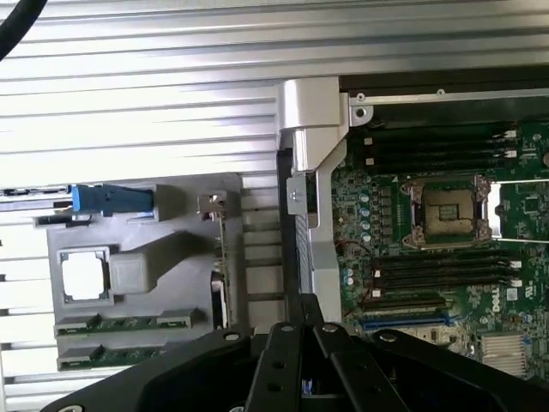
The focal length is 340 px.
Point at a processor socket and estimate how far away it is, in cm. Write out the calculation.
Pixel: (449, 206)
Opposite edges: (410, 213), (486, 211)
Size in pixels = sqrt((486 - 410)^2 + (213 - 211)^2) = 76 px
Physical size: about 8.2 cm
Depth = focal length * physical size / size in pixels = 340 * 8.2 / 76 = 36.7 cm
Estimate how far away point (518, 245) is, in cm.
36.7
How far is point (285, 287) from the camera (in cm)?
37.4
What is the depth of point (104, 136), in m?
0.372
